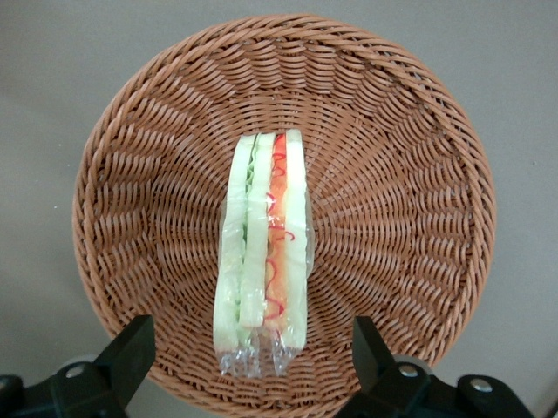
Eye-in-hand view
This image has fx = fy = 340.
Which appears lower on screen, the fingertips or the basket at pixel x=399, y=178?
the fingertips
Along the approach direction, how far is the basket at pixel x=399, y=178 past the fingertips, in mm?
115 millimetres
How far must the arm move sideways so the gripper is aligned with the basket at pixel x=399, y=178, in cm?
10.6 centimetres right
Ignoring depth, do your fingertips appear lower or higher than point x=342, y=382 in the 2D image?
higher
